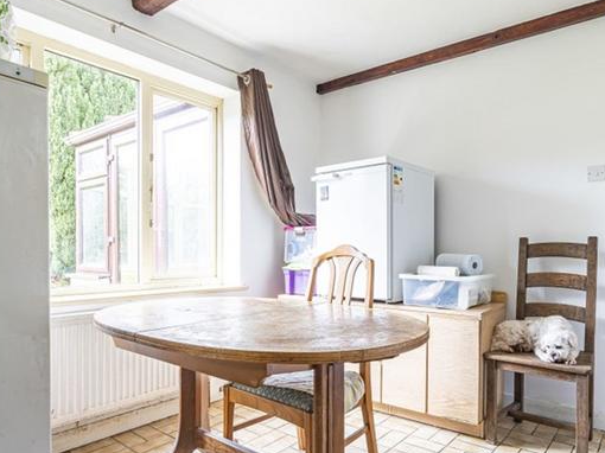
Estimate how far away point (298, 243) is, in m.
3.381
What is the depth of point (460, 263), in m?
2.773
